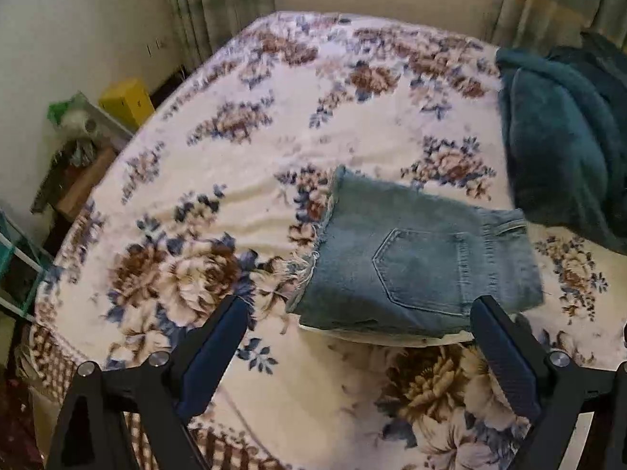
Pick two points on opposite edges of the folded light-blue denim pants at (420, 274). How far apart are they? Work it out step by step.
Physical size ≈ 24.2 cm
Opposite edges: (404, 344), (439, 197)
Size in the image = sqrt((439 - 404)^2 + (344 - 197)^2) = 151 px
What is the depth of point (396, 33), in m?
1.073
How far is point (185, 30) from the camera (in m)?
1.456
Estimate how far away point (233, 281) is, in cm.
48.8
